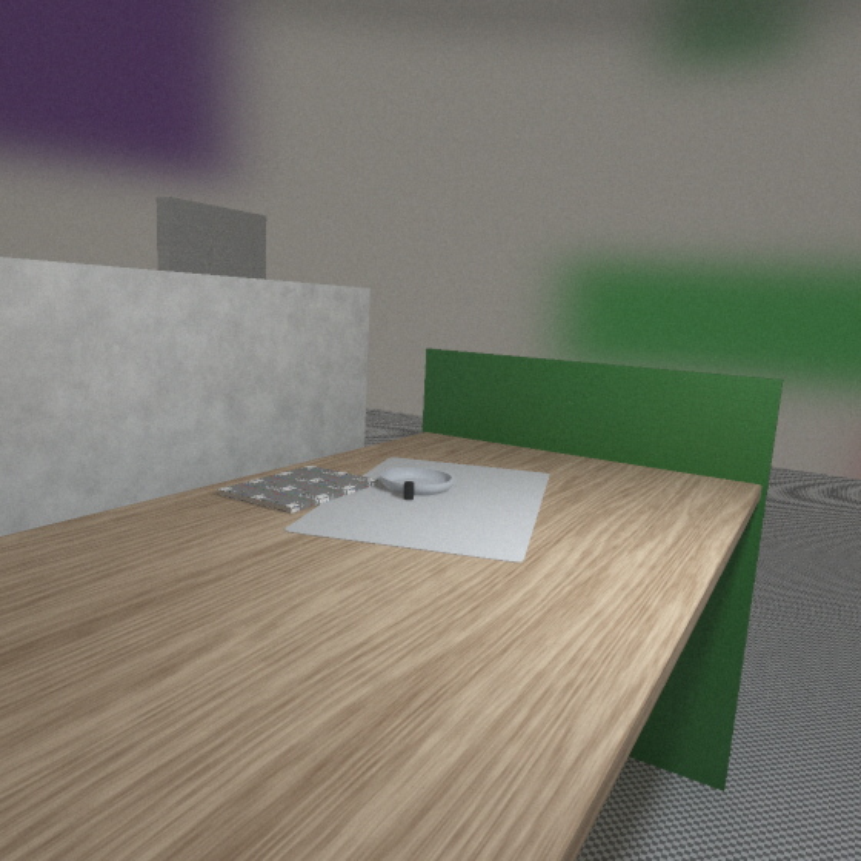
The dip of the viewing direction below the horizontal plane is 10 deg.
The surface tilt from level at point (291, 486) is 0 deg.
